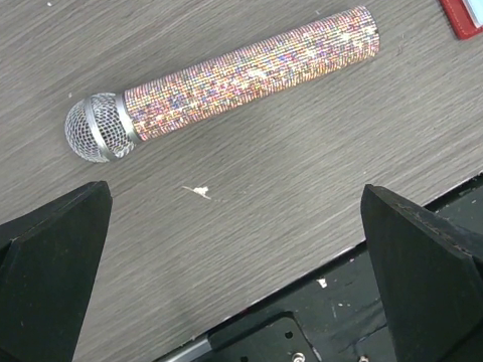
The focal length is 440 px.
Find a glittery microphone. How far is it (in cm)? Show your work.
Pixel: (113, 120)
Opposite edges: (67, 139), (378, 36)
Span in the image = sqrt((378 - 67)^2 + (139 - 36)^2) = 328 px
Actual span: about 22.8 cm
Depth = focal length * actual span / span in the image = 440 * 22.8 / 328 = 30.6 cm
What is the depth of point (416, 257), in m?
0.104
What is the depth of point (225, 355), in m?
0.343
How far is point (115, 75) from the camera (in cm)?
34.1
